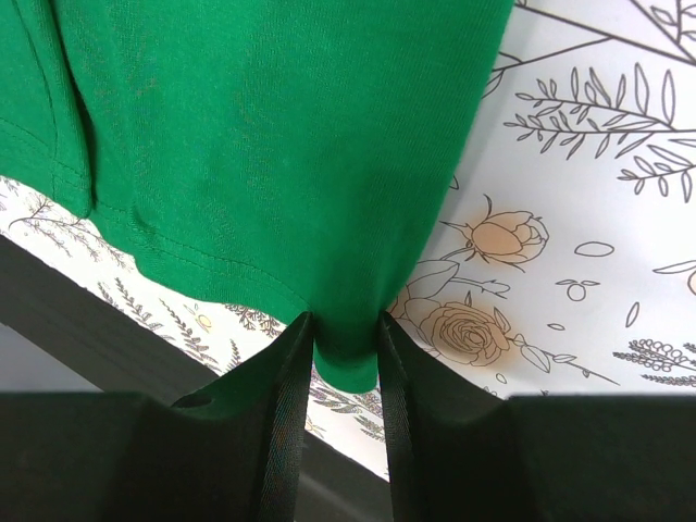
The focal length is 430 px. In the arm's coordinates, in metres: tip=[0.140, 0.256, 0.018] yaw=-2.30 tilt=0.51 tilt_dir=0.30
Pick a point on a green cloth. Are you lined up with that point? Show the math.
Green cloth: at (264, 147)
Going straight down, the gripper lands at: (344, 320)
Error right in the picture: about -0.024 m
Error up in the picture: about 0.059 m
Picture right, in the arm's axes = (cos(yaw), sin(yaw)) = (cos(-2.30), sin(-2.30)) = (-0.666, -0.746)
Picture up, in the arm's axes = (-sin(yaw), cos(yaw)) = (0.746, -0.666)
Move = error right * picture right + error up * picture up = -0.024 * (-0.666, -0.746) + 0.059 * (0.746, -0.666) = (0.060, -0.021) m
New position = tip + move = (0.140, 0.256) + (0.060, -0.021) = (0.200, 0.235) m
Distance to move = sqrt(0.060^2 + (-0.021)^2) = 0.064 m
Lined up (within 0.02 m)? 0.064 >= 0.02, so no
